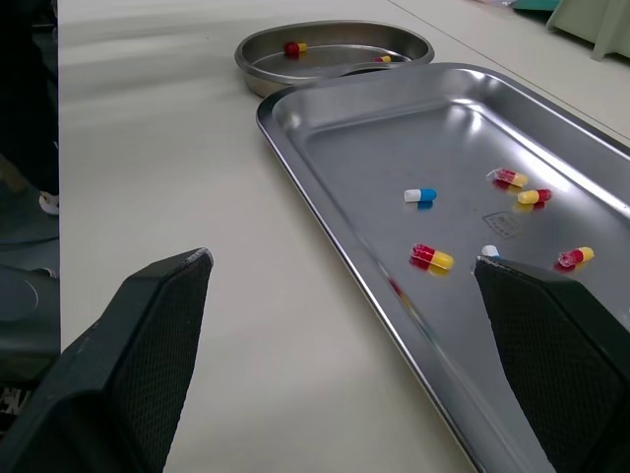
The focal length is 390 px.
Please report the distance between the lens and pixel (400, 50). ~38.0 cm
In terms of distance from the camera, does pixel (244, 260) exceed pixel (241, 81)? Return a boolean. false
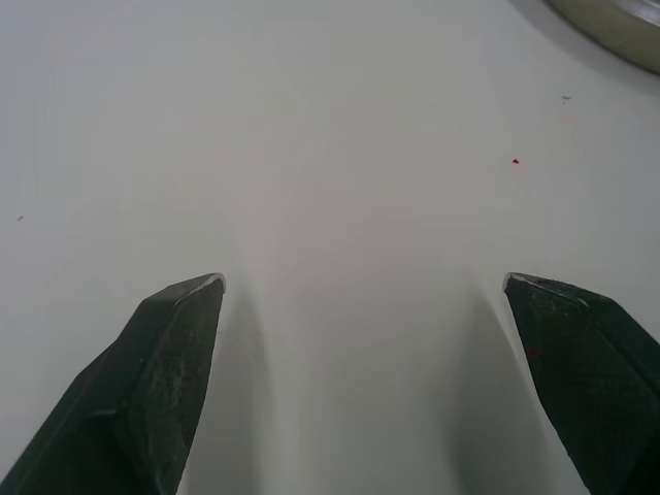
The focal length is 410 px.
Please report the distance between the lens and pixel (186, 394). ~7.4 cm
